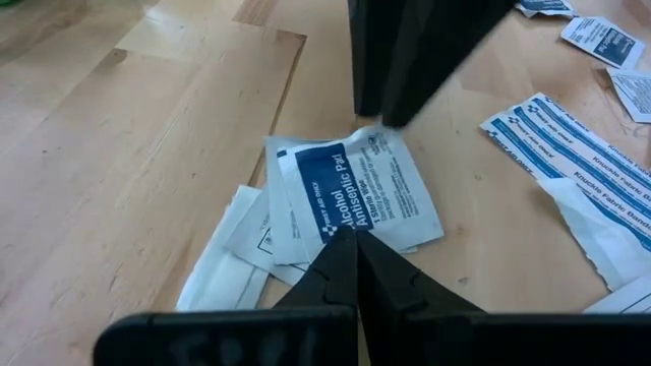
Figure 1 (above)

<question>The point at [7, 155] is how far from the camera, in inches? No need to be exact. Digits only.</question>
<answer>5</answer>
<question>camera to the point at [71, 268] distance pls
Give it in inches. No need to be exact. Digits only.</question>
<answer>4</answer>
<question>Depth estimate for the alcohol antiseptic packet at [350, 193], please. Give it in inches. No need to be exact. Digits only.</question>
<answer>5</answer>
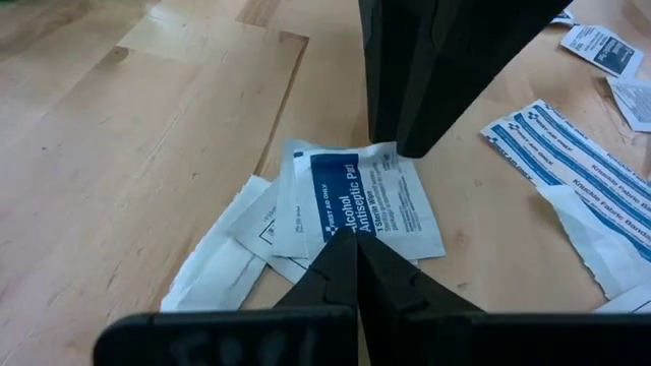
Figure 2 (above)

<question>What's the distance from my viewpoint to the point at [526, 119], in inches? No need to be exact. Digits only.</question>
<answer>7</answer>
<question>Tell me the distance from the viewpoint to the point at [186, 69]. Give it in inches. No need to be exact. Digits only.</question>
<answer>6</answer>
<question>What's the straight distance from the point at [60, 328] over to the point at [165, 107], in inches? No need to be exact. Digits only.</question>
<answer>3</answer>
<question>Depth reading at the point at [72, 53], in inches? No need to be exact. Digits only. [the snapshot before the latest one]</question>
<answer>6</answer>
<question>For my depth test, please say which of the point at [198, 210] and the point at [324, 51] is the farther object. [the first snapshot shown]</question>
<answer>point at [324, 51]</answer>
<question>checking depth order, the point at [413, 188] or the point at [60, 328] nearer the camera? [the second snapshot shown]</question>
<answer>point at [60, 328]</answer>
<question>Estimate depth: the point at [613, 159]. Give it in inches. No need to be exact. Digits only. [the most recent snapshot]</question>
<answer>6</answer>
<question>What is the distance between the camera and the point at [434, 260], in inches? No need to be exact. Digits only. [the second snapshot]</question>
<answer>5</answer>
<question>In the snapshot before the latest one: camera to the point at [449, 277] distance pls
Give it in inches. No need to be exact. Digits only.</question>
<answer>4</answer>
